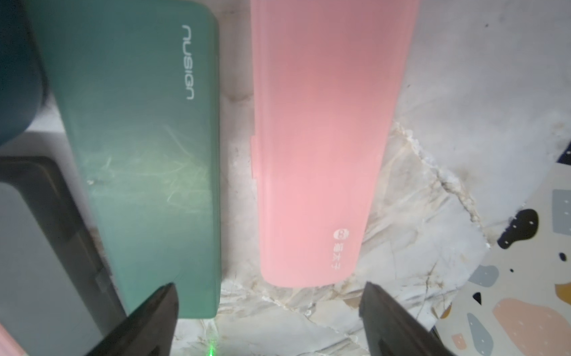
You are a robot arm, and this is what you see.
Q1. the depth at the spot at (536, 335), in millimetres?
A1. about 243 millimetres

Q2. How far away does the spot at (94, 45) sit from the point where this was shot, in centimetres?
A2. about 8.4 centimetres

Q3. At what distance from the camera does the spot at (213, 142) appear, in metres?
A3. about 0.116 metres

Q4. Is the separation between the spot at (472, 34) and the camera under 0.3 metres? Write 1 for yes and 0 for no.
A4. 1

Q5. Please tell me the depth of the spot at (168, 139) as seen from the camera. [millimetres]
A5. about 107 millimetres

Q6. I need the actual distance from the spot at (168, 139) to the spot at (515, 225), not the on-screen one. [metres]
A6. about 0.340 metres

